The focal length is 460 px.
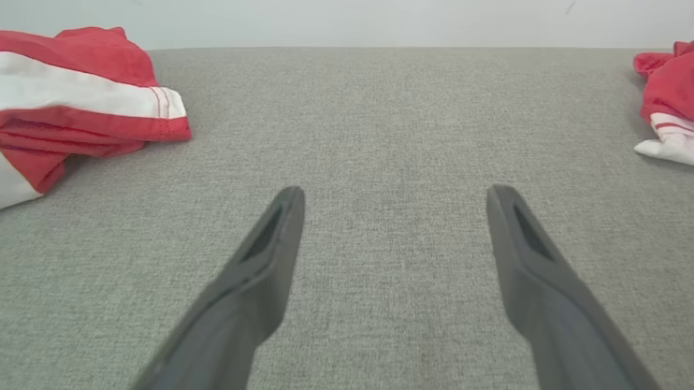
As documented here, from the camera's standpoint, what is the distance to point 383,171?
0.867 ft

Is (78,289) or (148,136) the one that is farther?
(148,136)

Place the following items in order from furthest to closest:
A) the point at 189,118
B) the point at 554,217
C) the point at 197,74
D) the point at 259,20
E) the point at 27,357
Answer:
the point at 259,20, the point at 197,74, the point at 189,118, the point at 554,217, the point at 27,357

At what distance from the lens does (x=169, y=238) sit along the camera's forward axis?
239 mm

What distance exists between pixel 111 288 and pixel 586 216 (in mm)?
237

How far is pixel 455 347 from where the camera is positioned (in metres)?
0.184

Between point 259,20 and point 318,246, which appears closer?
point 318,246

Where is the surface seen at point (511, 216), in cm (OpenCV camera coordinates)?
(3.5, 0.5, 9.4)

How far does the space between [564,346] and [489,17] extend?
599 millimetres

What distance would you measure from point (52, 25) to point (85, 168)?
1.529 feet

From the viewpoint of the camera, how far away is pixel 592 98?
12.56 inches

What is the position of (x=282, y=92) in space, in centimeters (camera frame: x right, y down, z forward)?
(-4.9, -8.0, 35.5)

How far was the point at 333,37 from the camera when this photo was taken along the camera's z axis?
0.617 meters

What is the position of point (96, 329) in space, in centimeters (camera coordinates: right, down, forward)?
(-10.8, 5.8, 20.5)

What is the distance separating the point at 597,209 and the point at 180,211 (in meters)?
0.224

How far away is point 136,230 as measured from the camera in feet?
0.809

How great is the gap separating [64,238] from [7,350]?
0.063 meters

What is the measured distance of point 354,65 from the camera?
1.293 ft

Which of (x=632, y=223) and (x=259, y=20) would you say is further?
(x=259, y=20)

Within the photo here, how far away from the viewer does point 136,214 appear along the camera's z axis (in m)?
0.255

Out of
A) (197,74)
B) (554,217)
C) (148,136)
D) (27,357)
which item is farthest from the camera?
(197,74)

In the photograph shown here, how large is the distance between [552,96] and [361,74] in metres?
0.153

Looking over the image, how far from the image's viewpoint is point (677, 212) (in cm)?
22.3
